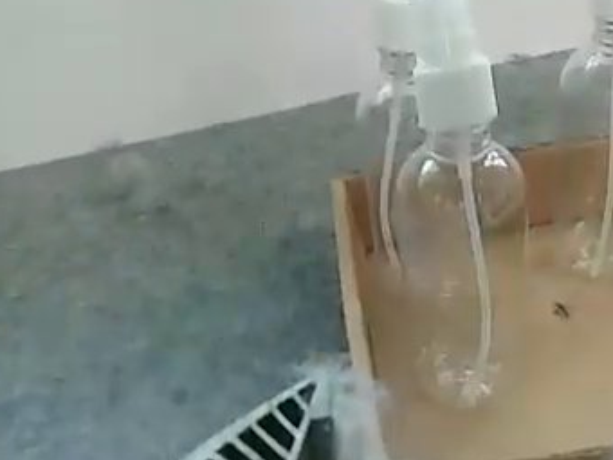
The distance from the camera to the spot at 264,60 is 46.2 centimetres.
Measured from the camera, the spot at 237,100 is 47.1 centimetres away.
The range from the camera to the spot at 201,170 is 44.0 centimetres.
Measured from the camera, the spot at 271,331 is 33.2 centimetres away.
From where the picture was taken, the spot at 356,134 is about 44.5 centimetres away.
